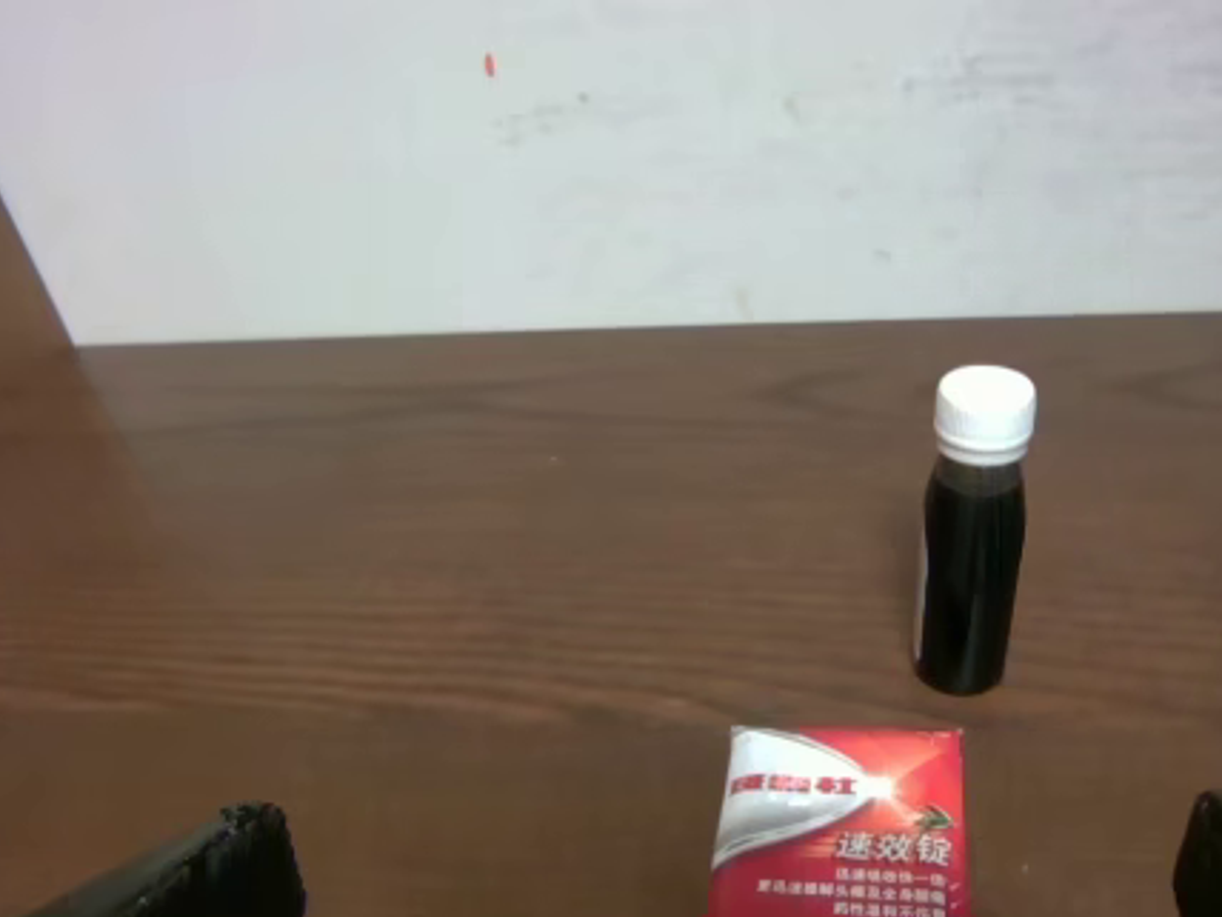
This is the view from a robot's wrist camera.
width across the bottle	31mm
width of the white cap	28mm
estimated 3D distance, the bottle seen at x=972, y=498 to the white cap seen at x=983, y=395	34mm
